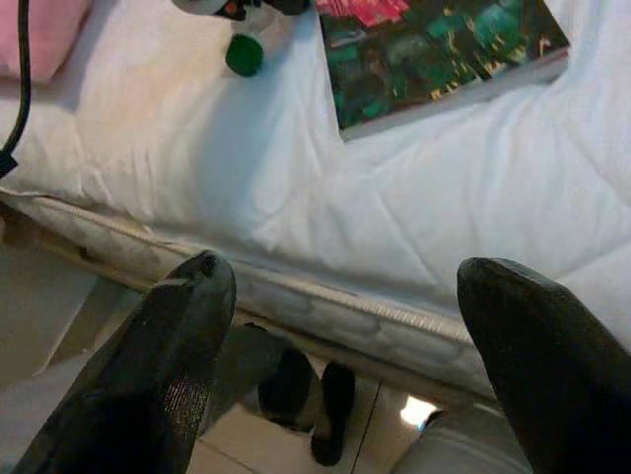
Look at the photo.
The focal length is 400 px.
further back: point <34, 445> or point <562, 178> ... point <562, 178>
further back: point <614, 123> or point <182, 185> ... point <182, 185>
further back: point <435, 282> or point <281, 235> ... point <281, 235>
point <561, 219> distance from lens ... 21.7 centimeters
